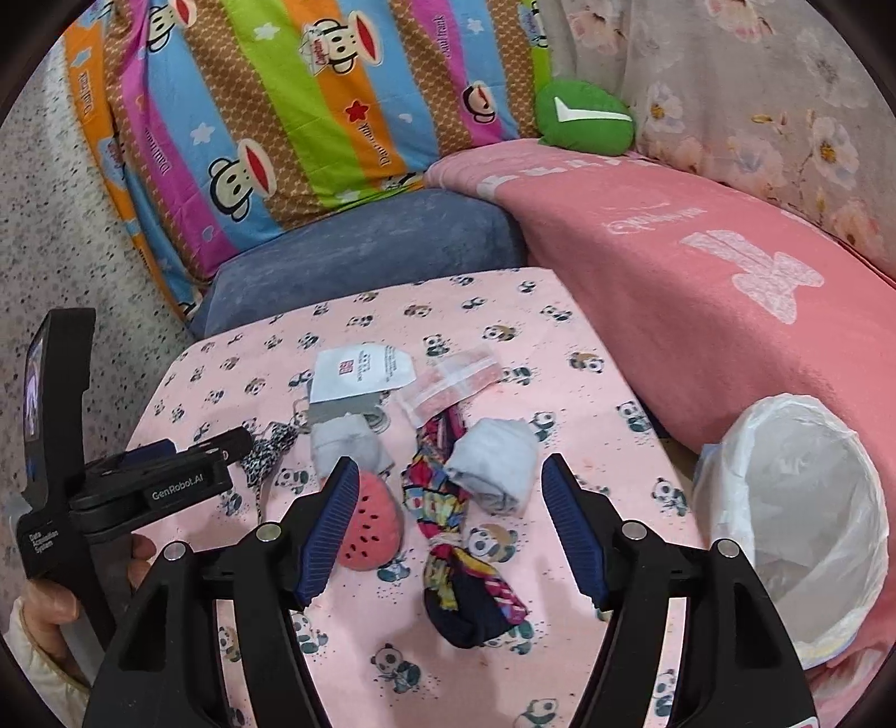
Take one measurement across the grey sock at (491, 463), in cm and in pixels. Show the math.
Actual size ≈ 6.6 cm
Endpoints: (489, 513), (494, 419)
Apparent size = √((494 − 489)² + (513 − 419)²) = 94 px
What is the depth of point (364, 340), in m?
0.407
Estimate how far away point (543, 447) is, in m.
0.270
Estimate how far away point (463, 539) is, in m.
0.226
